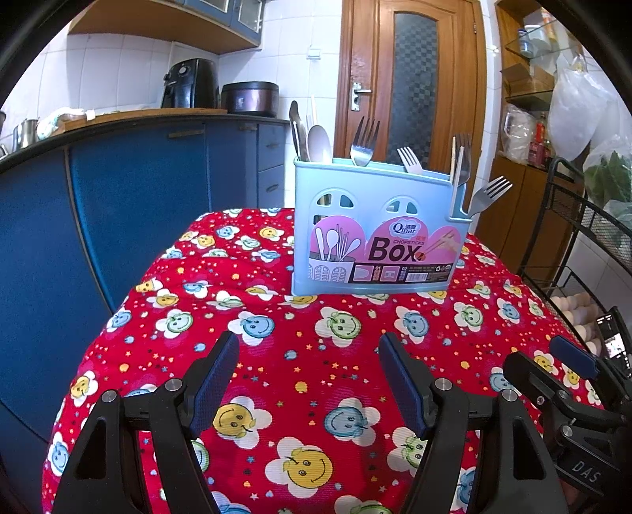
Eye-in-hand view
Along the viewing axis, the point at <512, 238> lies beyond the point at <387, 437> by 66.4cm.
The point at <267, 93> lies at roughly 97.0cm from the camera.
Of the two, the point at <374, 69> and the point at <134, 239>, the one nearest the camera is the point at <134, 239>.
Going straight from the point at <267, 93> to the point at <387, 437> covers 132.8cm.
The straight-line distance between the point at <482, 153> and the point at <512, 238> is 61.8cm.
